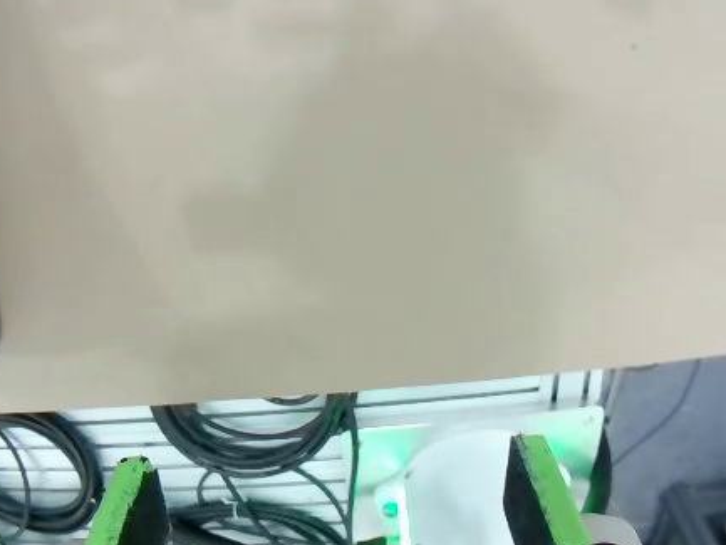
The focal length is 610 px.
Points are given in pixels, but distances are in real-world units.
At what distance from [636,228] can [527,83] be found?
0.098 meters

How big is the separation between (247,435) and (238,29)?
1.231 feet

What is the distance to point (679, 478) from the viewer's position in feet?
5.220

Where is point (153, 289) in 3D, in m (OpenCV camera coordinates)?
(-0.109, 0.008, 0.304)

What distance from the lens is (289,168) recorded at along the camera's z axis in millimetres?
280

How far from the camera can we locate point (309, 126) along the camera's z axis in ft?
0.892

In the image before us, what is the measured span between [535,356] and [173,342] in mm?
200

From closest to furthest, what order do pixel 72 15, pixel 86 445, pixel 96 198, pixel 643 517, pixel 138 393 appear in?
pixel 72 15 → pixel 96 198 → pixel 138 393 → pixel 86 445 → pixel 643 517

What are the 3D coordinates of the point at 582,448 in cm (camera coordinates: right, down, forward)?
(20.9, 16.2, 53.2)

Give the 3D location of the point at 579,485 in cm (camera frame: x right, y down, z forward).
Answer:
(21.3, 20.3, 54.2)

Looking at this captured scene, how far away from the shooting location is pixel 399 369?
1.084 feet

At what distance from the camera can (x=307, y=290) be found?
0.308 m

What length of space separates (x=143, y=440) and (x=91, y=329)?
0.258 m

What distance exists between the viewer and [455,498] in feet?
1.562

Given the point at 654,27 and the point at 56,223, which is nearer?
the point at 654,27

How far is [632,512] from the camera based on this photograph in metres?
1.624

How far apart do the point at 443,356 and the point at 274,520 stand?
342mm

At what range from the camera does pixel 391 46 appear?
0.257 meters

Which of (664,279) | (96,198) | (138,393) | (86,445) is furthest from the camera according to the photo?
(86,445)

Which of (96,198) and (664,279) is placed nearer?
(96,198)

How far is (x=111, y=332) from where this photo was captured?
314mm

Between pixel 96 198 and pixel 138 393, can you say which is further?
pixel 138 393

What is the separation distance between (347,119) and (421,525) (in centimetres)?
34.8
